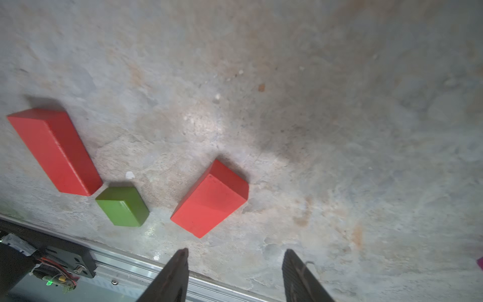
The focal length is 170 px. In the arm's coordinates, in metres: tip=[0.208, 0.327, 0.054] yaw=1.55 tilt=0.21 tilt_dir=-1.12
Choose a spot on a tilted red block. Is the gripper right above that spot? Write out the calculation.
Tilted red block: pixel (209, 201)
Spot straight below the gripper: (246, 197)
Gap right in the image ~ -0.023 m
Gap up in the image ~ 0.009 m (measured in the arm's xy plane; from this camera angle, the point appears below the landing spot)
Image right, in the arm's axes = (cos(yaw), sin(yaw)) = (cos(1.55), sin(1.55)) = (0.021, 1.000)
Image up, in the arm's axes = (-sin(yaw), cos(yaw)) = (-1.000, 0.021)
Move = gap right * image right + gap up * image up = -0.023 * (0.021, 1.000) + 0.009 * (-1.000, 0.021) = (-0.009, -0.023) m
New position = tip + move = (0.208, 0.327) + (-0.009, -0.023) = (0.199, 0.304) m
Length of the move = sqrt((-0.009)**2 + (-0.023)**2) = 0.025 m
Lined up (within 0.02 m)? 0.025 >= 0.02, so no
